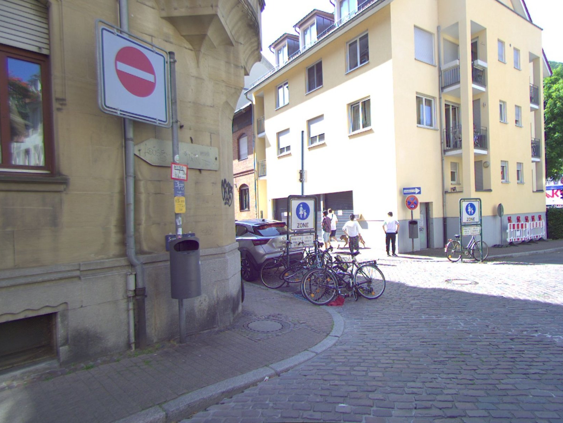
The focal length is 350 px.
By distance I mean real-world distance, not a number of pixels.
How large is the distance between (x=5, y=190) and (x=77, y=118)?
99cm

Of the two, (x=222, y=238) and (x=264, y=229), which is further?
(x=264, y=229)

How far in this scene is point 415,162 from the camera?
14.5 meters

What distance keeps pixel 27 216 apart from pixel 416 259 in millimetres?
10569

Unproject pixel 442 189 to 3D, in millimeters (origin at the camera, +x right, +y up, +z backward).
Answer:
(7403, 993, -15458)

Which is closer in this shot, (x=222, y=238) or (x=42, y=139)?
(x=42, y=139)

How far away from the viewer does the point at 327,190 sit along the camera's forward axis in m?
17.7

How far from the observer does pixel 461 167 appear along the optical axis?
1462cm

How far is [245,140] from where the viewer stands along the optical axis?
2513 centimetres

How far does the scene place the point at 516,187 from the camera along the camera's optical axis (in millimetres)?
16859

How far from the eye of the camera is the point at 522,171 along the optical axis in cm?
1726

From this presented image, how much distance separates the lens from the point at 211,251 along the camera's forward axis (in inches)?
199

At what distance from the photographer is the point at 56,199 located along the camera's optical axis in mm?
3853

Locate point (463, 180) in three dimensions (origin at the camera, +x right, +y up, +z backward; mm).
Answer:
(7904, 1296, -14563)

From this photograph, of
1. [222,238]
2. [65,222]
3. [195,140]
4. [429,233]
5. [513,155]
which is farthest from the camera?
[513,155]

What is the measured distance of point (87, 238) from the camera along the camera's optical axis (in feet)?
13.2

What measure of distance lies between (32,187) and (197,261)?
2026mm

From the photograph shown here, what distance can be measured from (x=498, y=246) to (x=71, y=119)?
49.3 ft

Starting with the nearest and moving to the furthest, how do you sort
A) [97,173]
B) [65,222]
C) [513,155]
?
[65,222] < [97,173] < [513,155]

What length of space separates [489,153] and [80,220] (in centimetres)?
1672

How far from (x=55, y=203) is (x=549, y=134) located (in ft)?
162

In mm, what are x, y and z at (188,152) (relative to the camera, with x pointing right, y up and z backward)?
(-1264, 773, -4864)

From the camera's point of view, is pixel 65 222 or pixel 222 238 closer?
pixel 65 222
